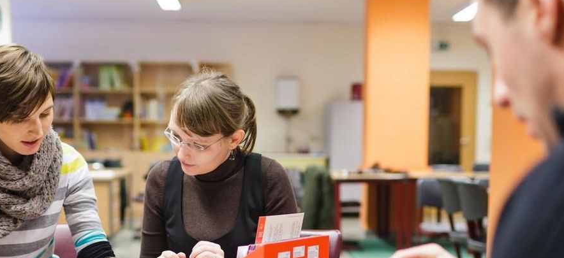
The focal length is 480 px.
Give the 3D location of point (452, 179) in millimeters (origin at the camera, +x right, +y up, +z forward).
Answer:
(1403, -420, 4101)

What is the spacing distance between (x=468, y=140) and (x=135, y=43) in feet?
18.8

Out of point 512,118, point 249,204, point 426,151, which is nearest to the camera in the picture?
point 249,204

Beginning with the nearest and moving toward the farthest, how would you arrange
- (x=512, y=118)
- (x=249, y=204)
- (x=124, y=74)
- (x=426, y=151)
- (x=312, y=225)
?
(x=249, y=204), (x=512, y=118), (x=312, y=225), (x=426, y=151), (x=124, y=74)

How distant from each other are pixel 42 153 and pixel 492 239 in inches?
52.4

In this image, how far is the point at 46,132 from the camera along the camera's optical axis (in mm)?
1437

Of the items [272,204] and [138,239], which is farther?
[138,239]

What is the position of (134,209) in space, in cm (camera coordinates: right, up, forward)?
(-229, -126, 735)

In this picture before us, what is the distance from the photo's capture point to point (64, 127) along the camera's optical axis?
7.65 m

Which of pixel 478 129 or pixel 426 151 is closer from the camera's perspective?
pixel 426 151

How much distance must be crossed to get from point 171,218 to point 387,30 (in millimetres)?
5060

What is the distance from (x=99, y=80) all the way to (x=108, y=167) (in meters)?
1.74

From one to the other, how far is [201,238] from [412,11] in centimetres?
530

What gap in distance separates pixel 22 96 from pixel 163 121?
21.1 ft

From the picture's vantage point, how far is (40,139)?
55.3 inches

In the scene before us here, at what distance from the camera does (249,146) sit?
1667 mm

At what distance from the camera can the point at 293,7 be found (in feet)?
22.9

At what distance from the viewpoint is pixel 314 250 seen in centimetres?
113

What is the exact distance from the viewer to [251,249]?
3.60 feet

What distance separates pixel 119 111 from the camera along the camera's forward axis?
757cm

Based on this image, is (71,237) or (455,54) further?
(455,54)

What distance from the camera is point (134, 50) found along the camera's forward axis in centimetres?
777

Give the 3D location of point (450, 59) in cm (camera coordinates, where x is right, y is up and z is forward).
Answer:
(278, 116, 816)
